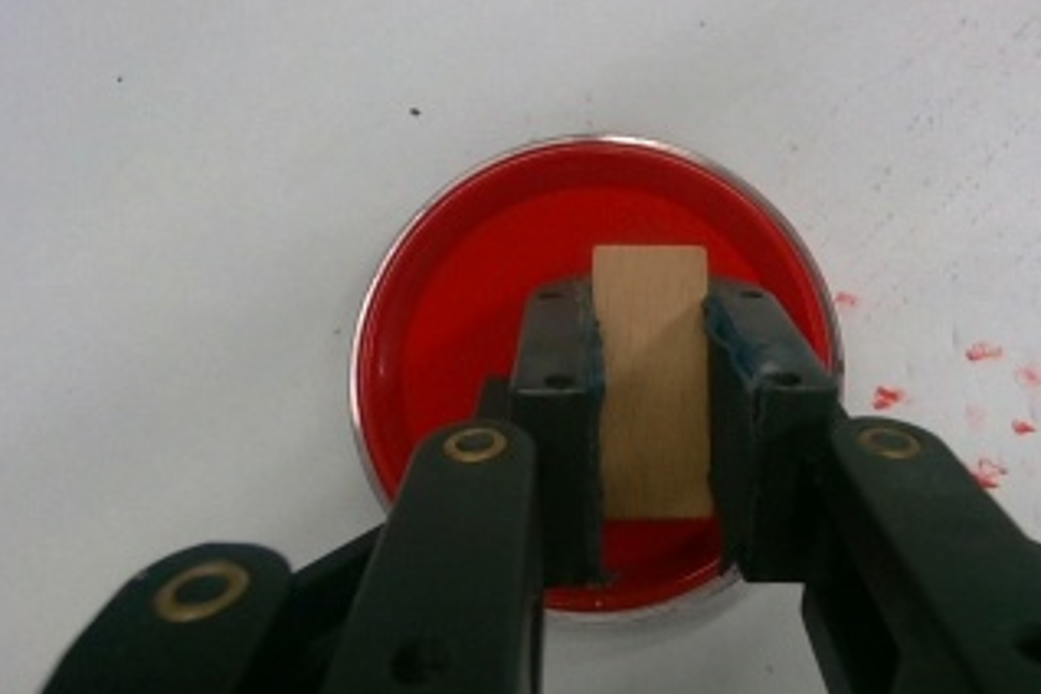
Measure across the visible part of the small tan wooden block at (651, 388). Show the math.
Real span ~ 3.8 cm
Endpoints: (648, 245), (655, 514)
Span in pixels = sqrt((655 - 648)**2 + (514 - 245)**2) = 269 px
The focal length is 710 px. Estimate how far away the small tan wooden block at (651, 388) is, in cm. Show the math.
Distance from the camera = focal length * real span / span in pixels = 710 * 3.8 / 269 = 10.0 cm
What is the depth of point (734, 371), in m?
0.087
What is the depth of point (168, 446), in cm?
13.2
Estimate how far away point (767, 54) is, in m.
0.132
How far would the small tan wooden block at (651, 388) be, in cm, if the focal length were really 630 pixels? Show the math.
Distance from the camera = focal length * real span / span in pixels = 630 * 3.8 / 269 = 8.9 cm
